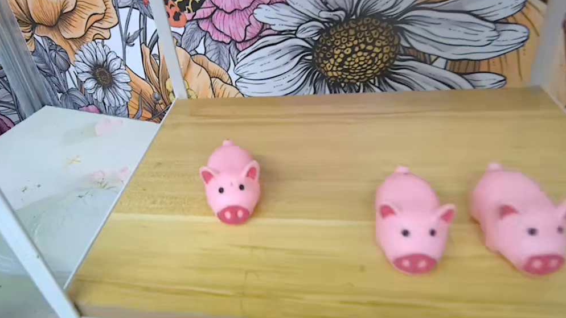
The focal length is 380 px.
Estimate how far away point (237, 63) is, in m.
0.556
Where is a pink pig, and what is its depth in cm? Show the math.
Pixel: (523, 223)
Endpoints: (505, 257), (538, 185)
Size in the image = sqrt((538 - 505)**2 + (257 - 185)**2) = 79 px
True size ~ 3.4 cm
Distance from the camera = focal length * true size / size in the image = 380 * 3.4 / 79 = 16.4 cm
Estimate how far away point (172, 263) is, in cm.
20.1
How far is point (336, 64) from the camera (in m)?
0.489
